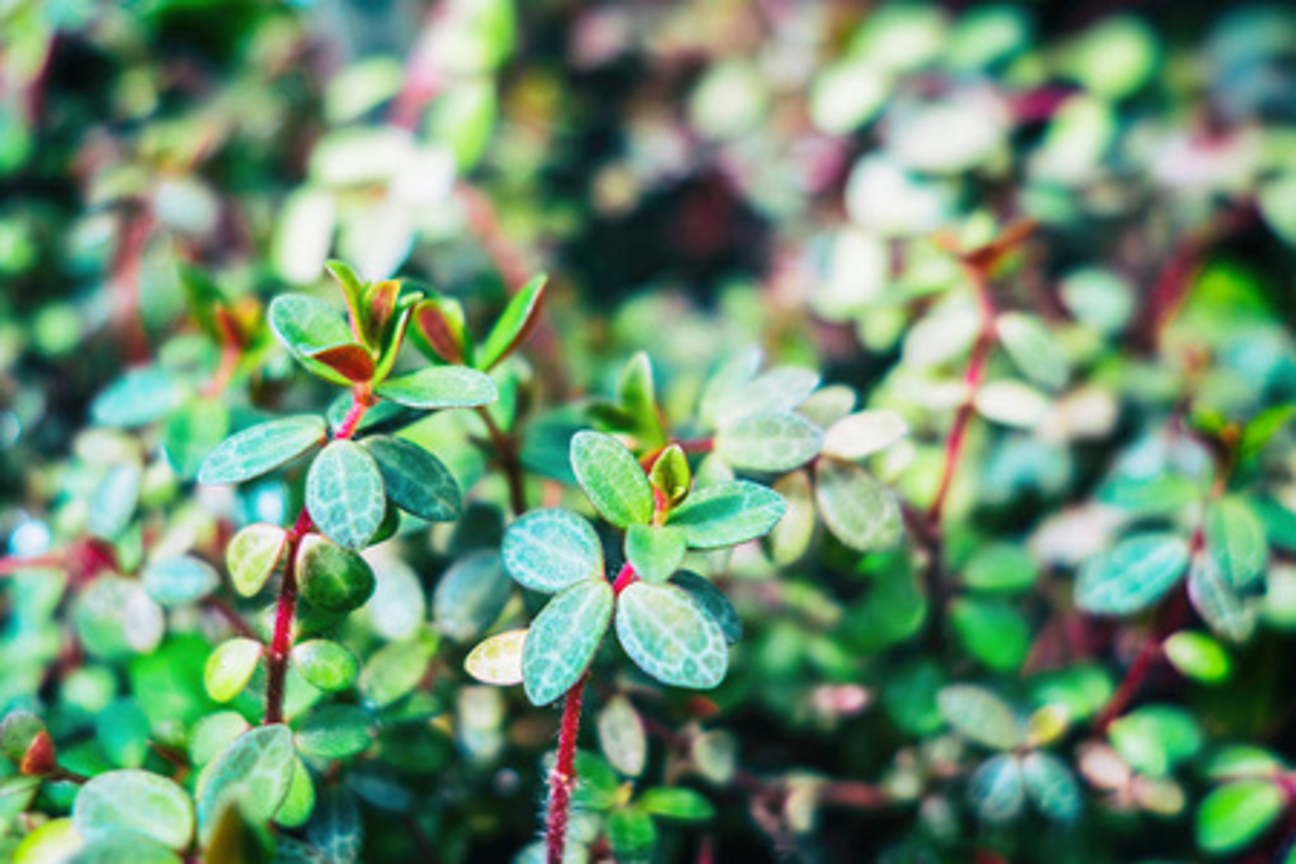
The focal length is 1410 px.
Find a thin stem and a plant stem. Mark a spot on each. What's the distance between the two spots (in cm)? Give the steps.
Thin stem: pixel (508, 462), depth ~ 19.7 cm
Plant stem: pixel (292, 577), depth ~ 17.0 cm
Offset in the image plane ~ 2.7 cm
Depth offset = 19.7 - 17.0 = 2.7 cm
Straight-line distance = sqrt(offset in the image plane**2 + depth offset**2) = sqrt(2.7**2 + 2.7**2) = 3.8 cm
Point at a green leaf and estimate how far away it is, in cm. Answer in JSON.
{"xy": [263, 450], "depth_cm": 16.5}
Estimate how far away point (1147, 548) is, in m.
0.201
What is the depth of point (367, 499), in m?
0.162
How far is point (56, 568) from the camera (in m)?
0.208
